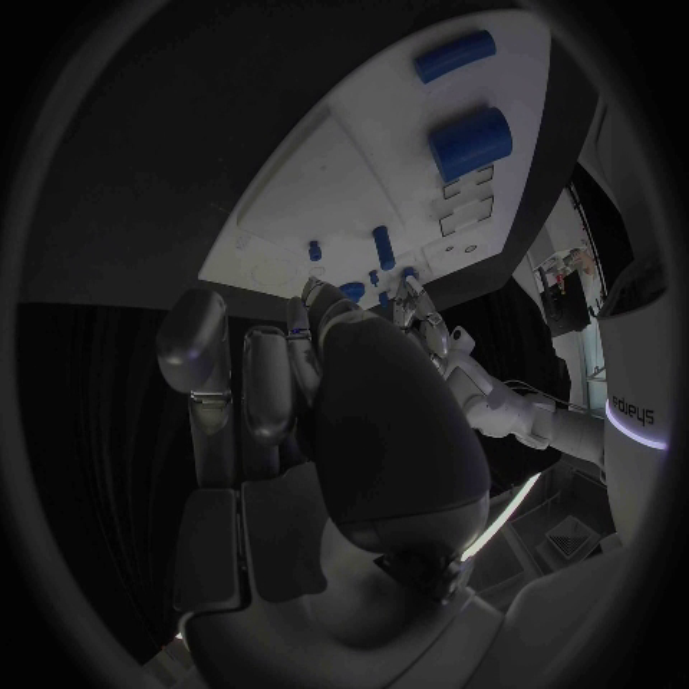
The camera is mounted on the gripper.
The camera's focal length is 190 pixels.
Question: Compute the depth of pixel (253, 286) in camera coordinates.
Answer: Approx. 10.5in

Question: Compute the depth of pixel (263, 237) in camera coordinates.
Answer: Approx. 6.5in

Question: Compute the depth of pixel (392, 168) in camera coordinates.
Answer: Approx. 5.4in

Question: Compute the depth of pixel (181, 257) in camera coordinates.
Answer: Approx. 6.7in

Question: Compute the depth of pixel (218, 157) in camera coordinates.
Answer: Approx. 3.9in

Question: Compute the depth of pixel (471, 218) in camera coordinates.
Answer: Approx. 7.0in

